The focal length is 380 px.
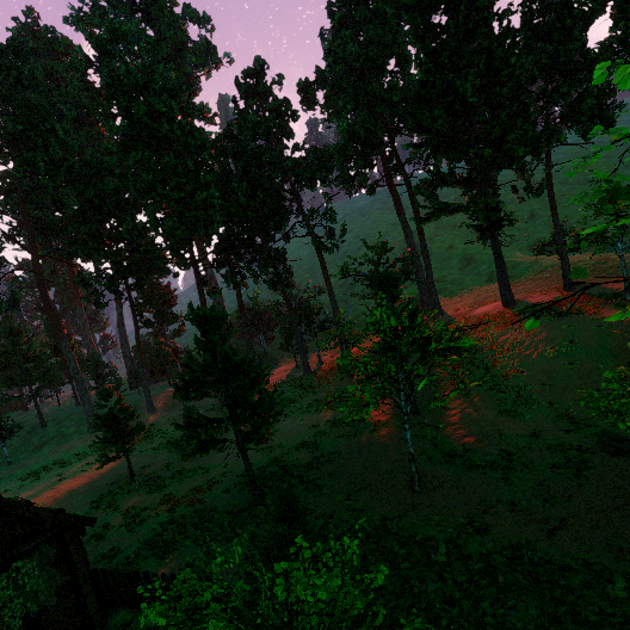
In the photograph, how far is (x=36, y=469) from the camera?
101ft

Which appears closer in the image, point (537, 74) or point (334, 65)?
point (537, 74)

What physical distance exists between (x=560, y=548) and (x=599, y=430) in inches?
369

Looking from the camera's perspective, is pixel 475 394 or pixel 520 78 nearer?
pixel 475 394

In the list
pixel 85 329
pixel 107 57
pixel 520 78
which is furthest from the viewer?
pixel 85 329

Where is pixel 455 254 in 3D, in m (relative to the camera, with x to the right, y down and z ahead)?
(19.54, -8.13, 53.58)

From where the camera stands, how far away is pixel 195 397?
48.4ft

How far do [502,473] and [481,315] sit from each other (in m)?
19.6

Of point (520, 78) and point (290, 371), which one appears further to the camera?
point (290, 371)

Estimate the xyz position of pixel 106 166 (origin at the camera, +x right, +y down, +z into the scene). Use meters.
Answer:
(-18.86, -13.31, 35.90)

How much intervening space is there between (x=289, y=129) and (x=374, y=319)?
3167 centimetres

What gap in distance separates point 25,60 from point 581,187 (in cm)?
6737

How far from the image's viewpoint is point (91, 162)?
119 ft

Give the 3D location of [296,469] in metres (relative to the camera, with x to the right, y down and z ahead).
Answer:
(-0.88, 7.63, 18.22)

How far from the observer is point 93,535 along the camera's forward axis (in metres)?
17.4

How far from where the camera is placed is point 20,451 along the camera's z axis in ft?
118

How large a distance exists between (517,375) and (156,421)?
30.8 meters

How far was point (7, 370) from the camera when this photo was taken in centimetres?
3858

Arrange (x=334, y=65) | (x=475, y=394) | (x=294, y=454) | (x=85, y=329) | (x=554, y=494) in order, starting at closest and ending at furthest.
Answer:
(x=554, y=494) → (x=294, y=454) → (x=475, y=394) → (x=334, y=65) → (x=85, y=329)

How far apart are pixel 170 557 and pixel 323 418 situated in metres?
13.2

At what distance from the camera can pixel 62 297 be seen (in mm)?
66521

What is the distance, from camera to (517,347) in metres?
25.0

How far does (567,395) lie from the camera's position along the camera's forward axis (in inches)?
803
